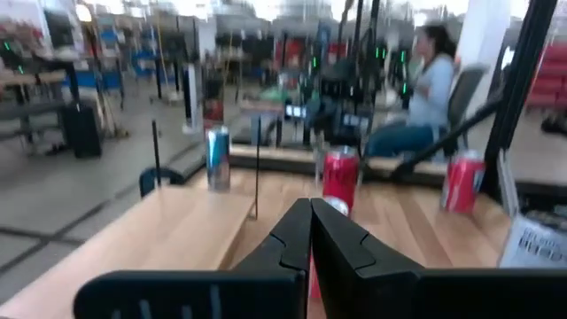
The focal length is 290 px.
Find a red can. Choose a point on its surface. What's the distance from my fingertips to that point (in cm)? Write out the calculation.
Where the fingertips would meet: pixel (311, 212), depth ≈ 11.0 cm
Red can: pixel (465, 168), depth ≈ 56.7 cm
Ahead = object depth − fingertip depth = 56.7 − 11.0 = 45.7 cm
Right of the fingertips ≈ 34.8 cm
Down from the fingertips ≈ -0.6 cm
Distance = √(ahead² + right² + down²) = √(45.7² + 34.8² + (-0.6)²) = 57.4 cm
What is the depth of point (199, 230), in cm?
43.5
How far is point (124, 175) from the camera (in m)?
2.805
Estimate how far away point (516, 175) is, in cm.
74.2
